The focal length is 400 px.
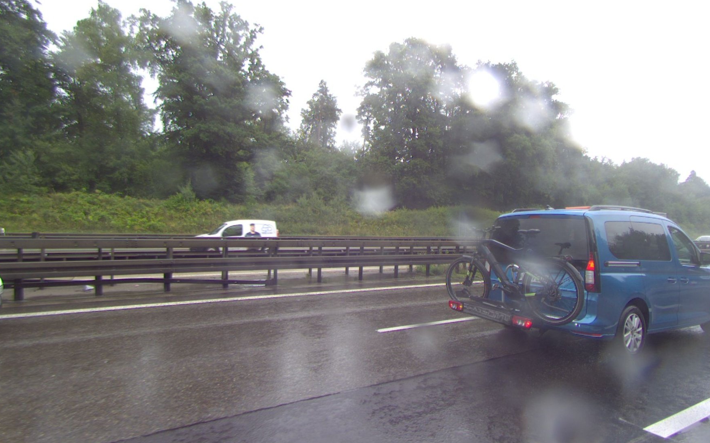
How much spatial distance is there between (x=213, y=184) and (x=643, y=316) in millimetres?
43598

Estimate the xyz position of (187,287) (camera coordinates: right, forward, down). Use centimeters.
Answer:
(-393, 933, 149)

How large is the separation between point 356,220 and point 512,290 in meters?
38.5

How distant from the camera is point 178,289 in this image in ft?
30.3

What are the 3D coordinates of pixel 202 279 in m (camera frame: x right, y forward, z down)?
(-3.69, 9.59, 1.34)

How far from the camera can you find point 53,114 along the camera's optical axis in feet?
126

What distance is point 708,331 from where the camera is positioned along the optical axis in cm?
600

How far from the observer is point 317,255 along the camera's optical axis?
428 inches

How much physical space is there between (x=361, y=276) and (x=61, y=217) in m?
28.0

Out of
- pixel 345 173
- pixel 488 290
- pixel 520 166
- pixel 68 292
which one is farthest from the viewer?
pixel 520 166

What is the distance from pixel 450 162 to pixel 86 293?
176 ft

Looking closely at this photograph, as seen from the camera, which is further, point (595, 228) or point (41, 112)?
point (41, 112)

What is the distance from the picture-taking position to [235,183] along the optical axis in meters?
48.7

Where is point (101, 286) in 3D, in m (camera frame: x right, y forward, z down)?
(-5.83, 9.17, 1.45)

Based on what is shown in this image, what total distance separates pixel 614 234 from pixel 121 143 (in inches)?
1780

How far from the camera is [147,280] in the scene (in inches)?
393

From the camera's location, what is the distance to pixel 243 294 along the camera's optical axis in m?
8.57

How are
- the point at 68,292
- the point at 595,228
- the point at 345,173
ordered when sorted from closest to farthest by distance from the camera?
the point at 595,228 < the point at 68,292 < the point at 345,173

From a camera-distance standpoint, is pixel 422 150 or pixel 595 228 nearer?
pixel 595 228

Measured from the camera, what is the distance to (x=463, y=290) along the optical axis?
5.07 metres

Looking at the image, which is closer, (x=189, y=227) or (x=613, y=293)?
(x=613, y=293)

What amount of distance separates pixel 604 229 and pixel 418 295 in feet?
7.73

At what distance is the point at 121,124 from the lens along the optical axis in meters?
39.7
